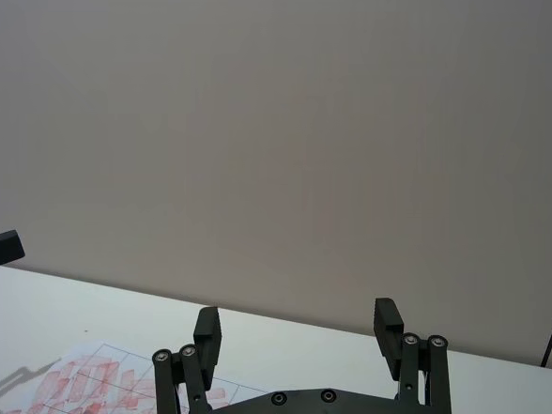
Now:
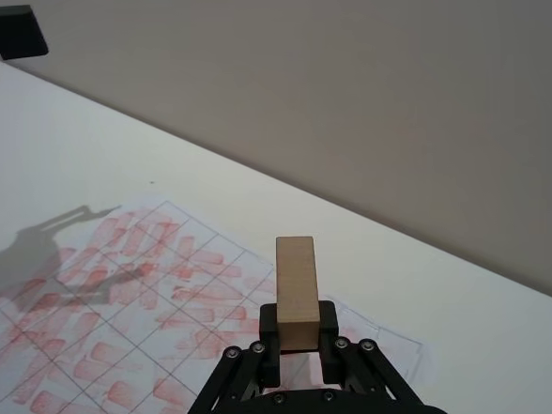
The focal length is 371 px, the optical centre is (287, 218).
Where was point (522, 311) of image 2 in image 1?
hidden
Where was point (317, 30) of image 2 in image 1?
[208, 192]
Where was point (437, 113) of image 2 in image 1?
[302, 234]
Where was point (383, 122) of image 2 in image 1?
[268, 246]
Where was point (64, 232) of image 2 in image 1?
[6, 397]
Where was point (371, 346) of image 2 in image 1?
on the gripper
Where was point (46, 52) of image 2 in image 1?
[22, 256]
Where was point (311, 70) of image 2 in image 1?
[209, 219]
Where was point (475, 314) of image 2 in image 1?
[366, 373]
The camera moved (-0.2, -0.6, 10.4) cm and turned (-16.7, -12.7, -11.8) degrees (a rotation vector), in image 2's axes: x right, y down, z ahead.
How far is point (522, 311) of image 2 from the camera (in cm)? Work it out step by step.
Same point in image 1: hidden, so can't triangulate
Depth by eye ≈ 29.6 cm
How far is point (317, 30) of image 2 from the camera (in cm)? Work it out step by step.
Same point in image 1: (208, 192)
Lens distortion: small
With the camera's turn undone = (208, 192) rotated by (16.7, 12.7, 11.8) degrees = (308, 72)
Shift in y = 72 - 30 = 42 px
Pixels from centre = 72 - 218 = -146 px
Depth = (focal length × move down - pixels from centre × move ahead) / shift = (371 × (-0.6) - (-146) × 10.4) / 42 = (-222.6 - (-1518.4)) / 42 = 1295.8 / 42 = 30.9 cm
